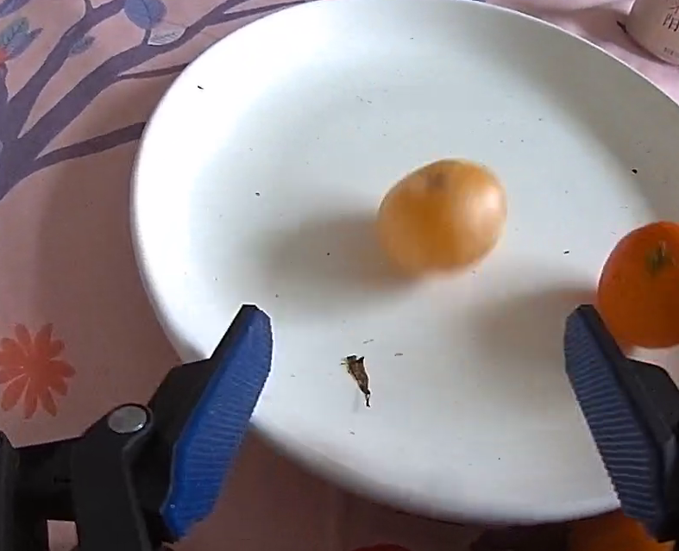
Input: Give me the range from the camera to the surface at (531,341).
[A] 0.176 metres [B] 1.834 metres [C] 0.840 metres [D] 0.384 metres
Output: [A]
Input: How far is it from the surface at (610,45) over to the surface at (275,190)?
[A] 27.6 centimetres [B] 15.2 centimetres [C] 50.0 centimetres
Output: [A]
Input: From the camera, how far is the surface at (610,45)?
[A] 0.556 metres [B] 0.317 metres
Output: [B]
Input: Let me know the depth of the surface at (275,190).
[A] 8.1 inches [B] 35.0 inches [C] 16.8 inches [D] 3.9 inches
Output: [A]
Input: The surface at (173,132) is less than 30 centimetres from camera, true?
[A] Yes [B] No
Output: [A]
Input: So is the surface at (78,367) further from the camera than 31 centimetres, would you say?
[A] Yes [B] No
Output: [B]
